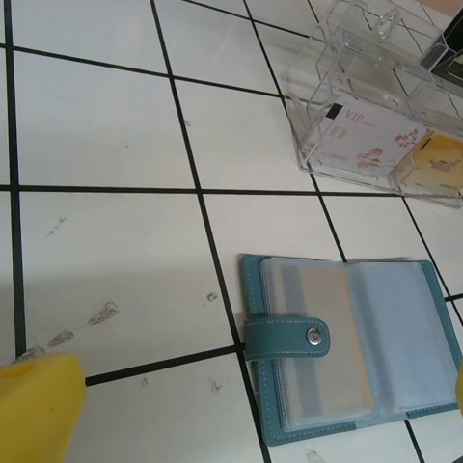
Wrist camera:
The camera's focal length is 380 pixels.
Which way should the teal card holder located at (x=349, y=348) slide to reach the farther side edge of the photo, right or left?
left
One statement says the white VIP card located at (x=373, y=135) is right of the image centre; another says it is left. Which should be rejected, the second or the first?
the second
